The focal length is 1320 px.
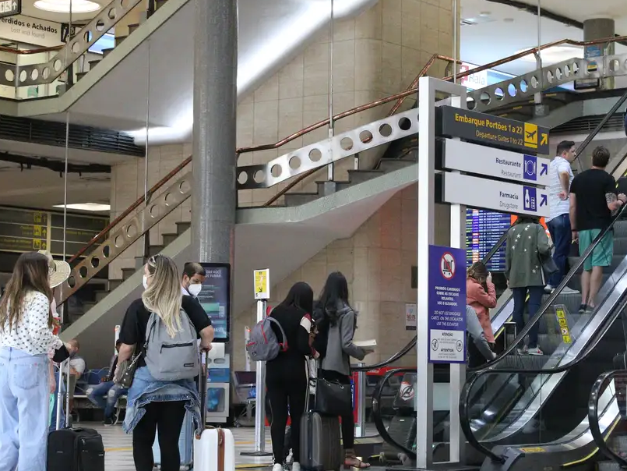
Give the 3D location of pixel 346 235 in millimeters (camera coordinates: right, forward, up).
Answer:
(498, 20105, -6)

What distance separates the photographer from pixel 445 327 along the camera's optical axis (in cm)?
968

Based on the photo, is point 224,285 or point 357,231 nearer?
point 224,285

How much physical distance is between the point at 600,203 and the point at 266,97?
10.1 m

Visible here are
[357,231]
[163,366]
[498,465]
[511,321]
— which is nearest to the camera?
[163,366]

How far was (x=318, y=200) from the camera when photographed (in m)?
18.2

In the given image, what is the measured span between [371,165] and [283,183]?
1.83 m

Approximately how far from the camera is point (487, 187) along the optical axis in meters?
9.93

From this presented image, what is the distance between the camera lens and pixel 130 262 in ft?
68.9

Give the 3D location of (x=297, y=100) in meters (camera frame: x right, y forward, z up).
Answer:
(-0.26, 21.02, 2.15)

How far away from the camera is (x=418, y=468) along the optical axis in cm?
958

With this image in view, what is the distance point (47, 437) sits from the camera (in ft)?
23.3

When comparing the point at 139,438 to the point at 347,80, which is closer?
the point at 139,438

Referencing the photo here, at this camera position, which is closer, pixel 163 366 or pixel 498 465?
pixel 163 366

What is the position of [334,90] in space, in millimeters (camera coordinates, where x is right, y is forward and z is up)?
(326, 20431, 2247)

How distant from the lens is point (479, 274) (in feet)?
39.0

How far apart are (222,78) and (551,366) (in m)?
8.32

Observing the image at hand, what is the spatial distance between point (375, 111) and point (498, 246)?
22.3ft

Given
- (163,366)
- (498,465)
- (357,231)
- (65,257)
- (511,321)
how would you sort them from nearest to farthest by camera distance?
(163,366)
(498,465)
(511,321)
(357,231)
(65,257)

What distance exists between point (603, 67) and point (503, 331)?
849 centimetres

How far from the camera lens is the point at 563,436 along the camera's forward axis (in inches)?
394

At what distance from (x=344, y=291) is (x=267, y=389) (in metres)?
0.93

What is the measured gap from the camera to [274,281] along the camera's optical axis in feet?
69.5
